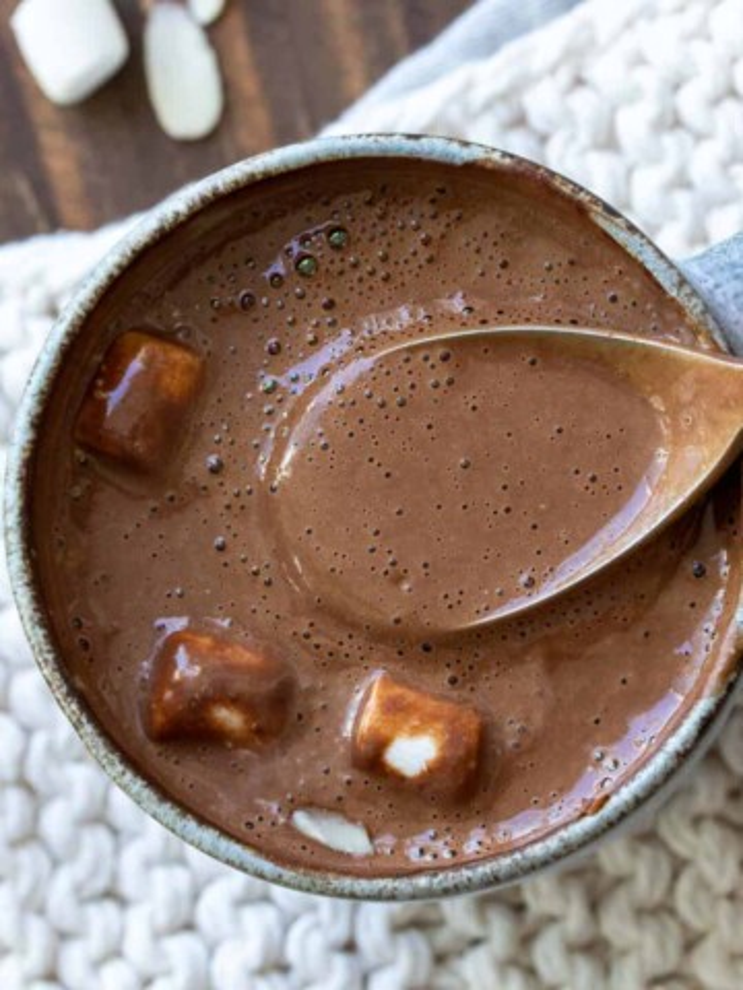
The marshmallow at pixel (217,691): how wide, in centimeters? Leave out the unit.

1.7

Quick one: depth of the marshmallow at pixel (217,691), in centimeters? Leave out the unit.

33.9

